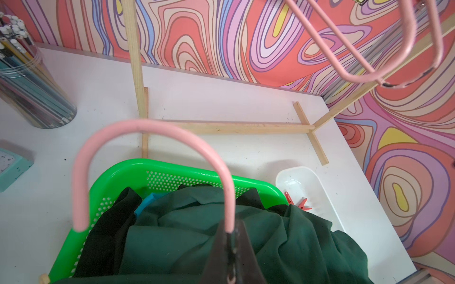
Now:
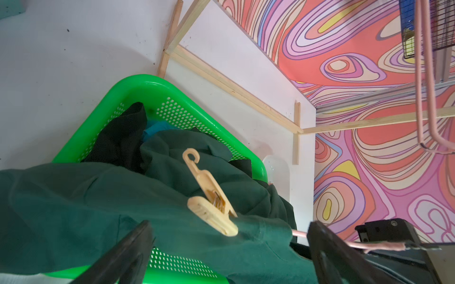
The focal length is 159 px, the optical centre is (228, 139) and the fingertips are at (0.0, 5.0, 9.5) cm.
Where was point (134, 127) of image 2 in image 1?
[128, 212]
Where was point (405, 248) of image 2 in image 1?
out of view
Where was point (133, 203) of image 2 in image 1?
out of view
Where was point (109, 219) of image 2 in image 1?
out of view
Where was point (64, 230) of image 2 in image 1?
out of view
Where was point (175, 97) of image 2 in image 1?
[152, 167]
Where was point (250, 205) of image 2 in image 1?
[262, 243]
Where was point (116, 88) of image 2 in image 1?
[94, 188]
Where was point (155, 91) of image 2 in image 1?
[133, 171]
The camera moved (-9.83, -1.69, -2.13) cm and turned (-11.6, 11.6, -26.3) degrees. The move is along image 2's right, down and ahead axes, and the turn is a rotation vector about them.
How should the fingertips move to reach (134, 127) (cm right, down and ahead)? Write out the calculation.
Same point in image 1: (128, 212)
Lens distortion: small
Corrected for the turn = (128, 212) rotated by (11.6, -11.6, 26.3) degrees = (63, 121)
Disparity in x = 63 - 134 = -71 px
Pixels from centre = 63 - 228 = -165 px
Depth = (focal length · move right - pixels from centre · move ahead) / disparity = (159 · (-9.83) - (-165) · (-2.13)) / (-71) = (-1562.97 - 351.45) / (-71) = -1914.42 / (-71) = 27.0 cm
Right of the camera ≈ -15.9 cm
Down from the camera ≈ -1.9 cm
Offset = (right, down, depth) - fingertips = (-15.9, -1.9, 27.0) - (0.0, 5.0, 9.5) = (-15.9, -6.9, 17.5) cm
Between the fingers? no
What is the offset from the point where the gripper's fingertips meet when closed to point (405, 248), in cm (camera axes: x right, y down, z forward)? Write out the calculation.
Same point in image 1: out of view, so can't triangulate
Estimated depth ≈ 17.9 cm
Right of the camera ≈ 20.0 cm
Down from the camera ≈ 11.6 cm
Offset = (right, down, depth) - fingertips = (20.0, 11.6, 17.9) - (0.0, 5.0, 9.5) = (20.0, 6.6, 8.4) cm
Between the fingers? no
